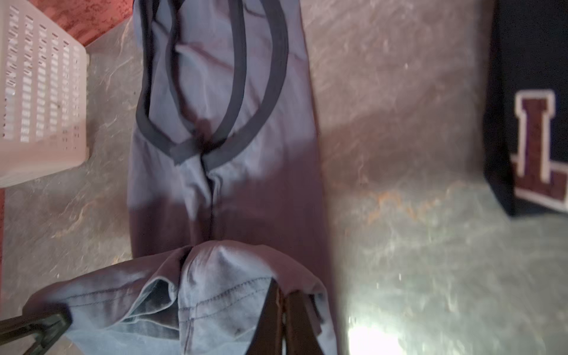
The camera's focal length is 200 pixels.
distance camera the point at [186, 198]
Around 22 cm.
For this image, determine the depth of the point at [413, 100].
Around 16 cm.
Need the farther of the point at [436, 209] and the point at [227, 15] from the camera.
The point at [227, 15].
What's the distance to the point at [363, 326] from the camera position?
Around 16 cm.
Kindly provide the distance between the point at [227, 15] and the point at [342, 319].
Around 31 cm.
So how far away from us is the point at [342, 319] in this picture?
Around 17 cm.
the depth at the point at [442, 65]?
Around 15 cm.
